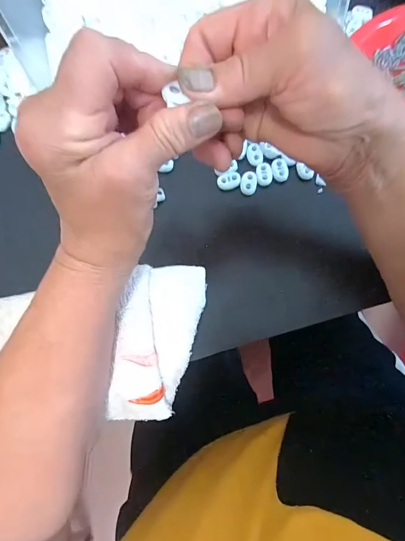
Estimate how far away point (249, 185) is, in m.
0.303
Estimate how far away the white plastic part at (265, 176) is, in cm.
30.6
